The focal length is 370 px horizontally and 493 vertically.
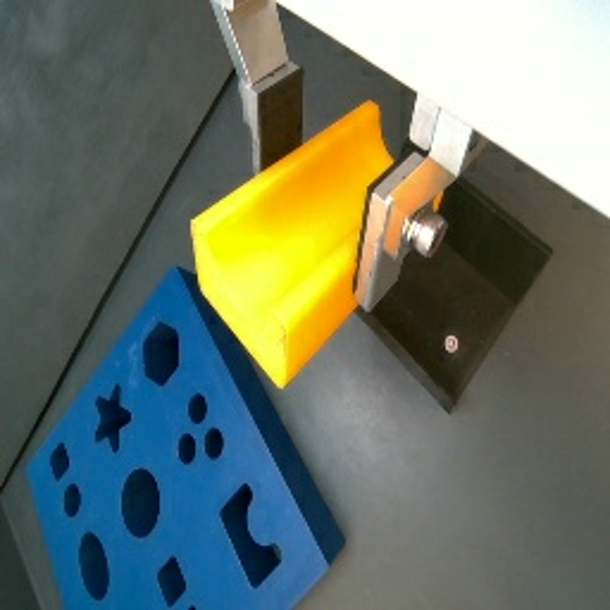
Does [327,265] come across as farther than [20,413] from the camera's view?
No

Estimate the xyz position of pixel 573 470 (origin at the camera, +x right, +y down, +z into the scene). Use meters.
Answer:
(0.189, 0.084, 0.254)

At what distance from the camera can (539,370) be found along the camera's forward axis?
26.9 cm

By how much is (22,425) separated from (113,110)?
0.297 meters

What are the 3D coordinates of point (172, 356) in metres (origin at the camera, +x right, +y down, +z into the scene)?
(-0.126, 0.037, 0.376)

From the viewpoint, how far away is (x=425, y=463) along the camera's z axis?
28.9 cm

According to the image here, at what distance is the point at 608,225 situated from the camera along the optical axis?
0.264 meters

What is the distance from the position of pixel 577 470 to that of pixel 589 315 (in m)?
0.081

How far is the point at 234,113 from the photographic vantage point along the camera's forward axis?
0.398m

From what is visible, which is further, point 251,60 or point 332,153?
point 332,153

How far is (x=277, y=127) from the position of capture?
0.146 m

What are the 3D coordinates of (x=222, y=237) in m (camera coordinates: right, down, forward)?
(-0.027, -0.019, 0.134)

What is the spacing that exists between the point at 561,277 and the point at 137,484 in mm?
376

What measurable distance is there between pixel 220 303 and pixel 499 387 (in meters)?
0.228

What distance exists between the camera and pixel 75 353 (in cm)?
43.9

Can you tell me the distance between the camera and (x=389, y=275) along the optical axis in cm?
12.7

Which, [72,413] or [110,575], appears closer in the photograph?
[110,575]

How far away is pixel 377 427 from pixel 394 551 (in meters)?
0.072

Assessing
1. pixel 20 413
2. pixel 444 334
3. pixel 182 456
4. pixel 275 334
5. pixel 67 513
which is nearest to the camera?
pixel 275 334

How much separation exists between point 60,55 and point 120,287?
0.589ft

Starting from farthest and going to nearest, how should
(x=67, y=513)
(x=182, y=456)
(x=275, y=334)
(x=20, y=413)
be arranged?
(x=20, y=413), (x=67, y=513), (x=182, y=456), (x=275, y=334)

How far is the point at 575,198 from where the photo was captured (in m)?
0.274

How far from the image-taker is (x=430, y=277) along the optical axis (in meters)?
0.298
